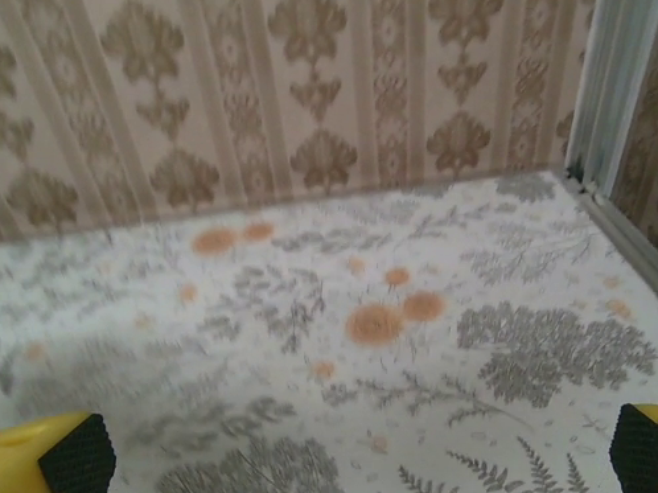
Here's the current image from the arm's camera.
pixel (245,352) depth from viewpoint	37 cm
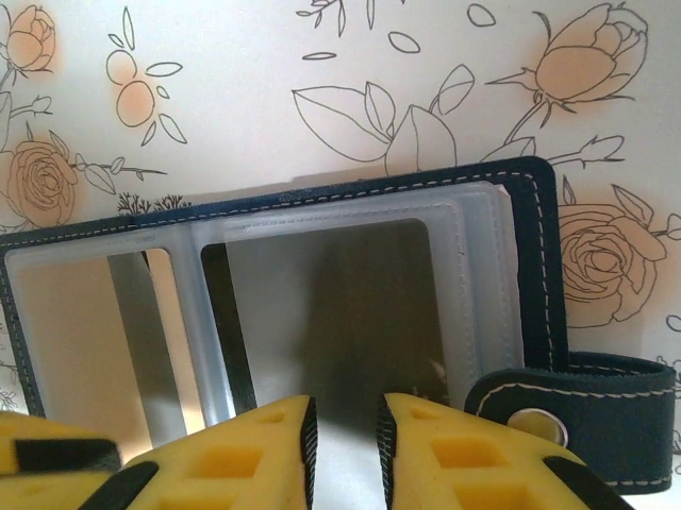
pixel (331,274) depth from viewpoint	9 cm
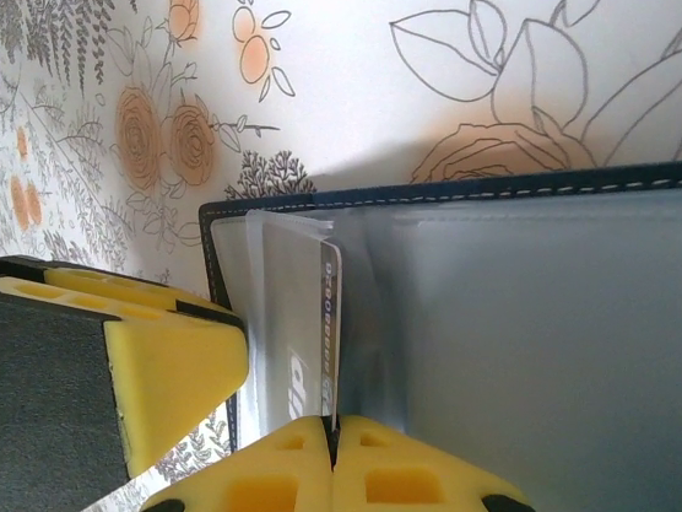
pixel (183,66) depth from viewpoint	15 cm
